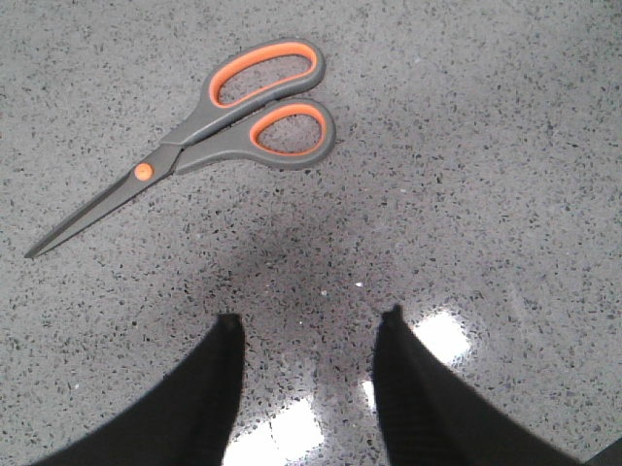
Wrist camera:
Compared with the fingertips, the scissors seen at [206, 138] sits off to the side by 5.8 cm to the left.
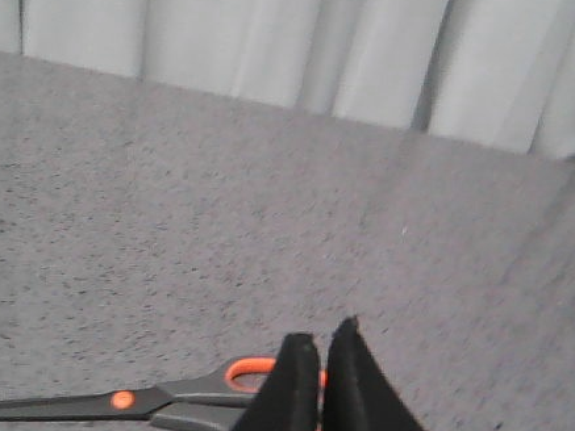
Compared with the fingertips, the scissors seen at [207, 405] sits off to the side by 5.9 cm to the left.
